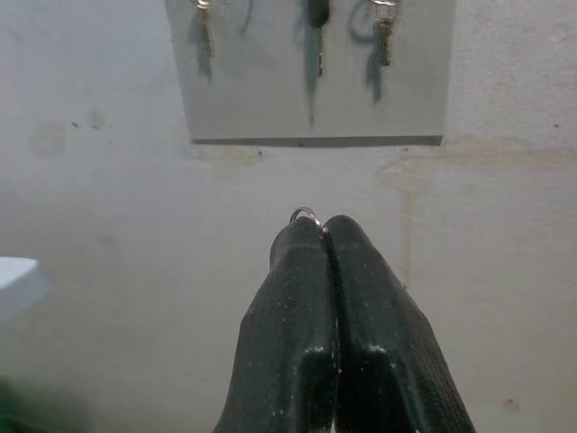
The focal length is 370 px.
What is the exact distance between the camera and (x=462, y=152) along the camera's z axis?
345mm

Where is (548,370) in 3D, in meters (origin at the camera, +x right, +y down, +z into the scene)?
(0.300, 0.183, 0.421)

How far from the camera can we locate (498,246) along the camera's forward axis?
375 millimetres

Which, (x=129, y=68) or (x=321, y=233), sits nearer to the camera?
(x=321, y=233)

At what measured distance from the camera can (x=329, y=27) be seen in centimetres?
32.8

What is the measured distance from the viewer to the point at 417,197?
1.241 feet

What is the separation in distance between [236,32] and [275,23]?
0.042 m

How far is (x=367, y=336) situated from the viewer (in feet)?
0.196

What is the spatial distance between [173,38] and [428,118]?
10.88 inches

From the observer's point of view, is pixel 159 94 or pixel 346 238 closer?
pixel 346 238

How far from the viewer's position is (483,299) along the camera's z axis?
0.407 m

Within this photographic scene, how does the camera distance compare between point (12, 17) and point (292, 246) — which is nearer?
point (292, 246)

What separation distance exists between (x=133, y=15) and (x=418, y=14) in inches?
11.60

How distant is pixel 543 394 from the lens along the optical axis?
17.21 inches

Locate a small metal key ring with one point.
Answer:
(304, 215)

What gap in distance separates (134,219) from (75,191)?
0.107 m

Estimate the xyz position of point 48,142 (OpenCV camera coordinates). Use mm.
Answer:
(-346, -100, 519)

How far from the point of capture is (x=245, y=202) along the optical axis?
0.450 meters
